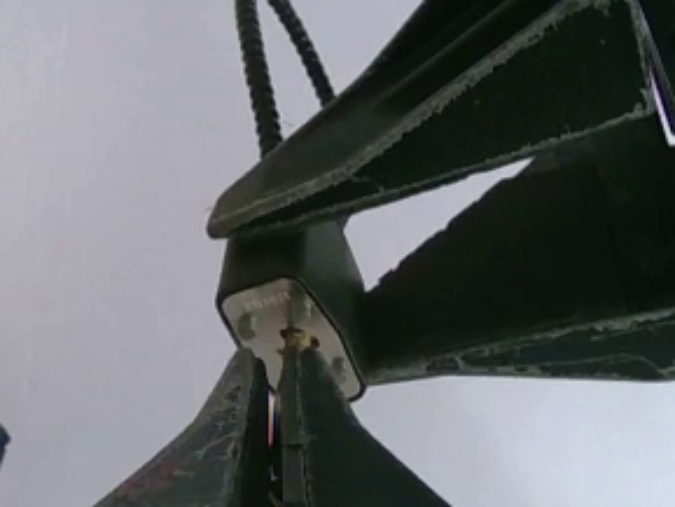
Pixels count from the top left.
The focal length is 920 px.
measured depth of the surface at column 465, row 321 (centimetres): 17.7
measured depth of the surface at column 40, row 370 (centimetres): 71.2
measured depth of the surface at column 106, row 120 (centimetres): 70.2
measured depth of the surface at column 117, row 267 (centimetres): 71.6
measured depth of the surface at column 517, row 19 (centimetres): 15.2
measured depth of the surface at column 592, row 167 (centimetres): 19.5
the surface at column 237, row 80 depth estimate (centimetres): 72.0
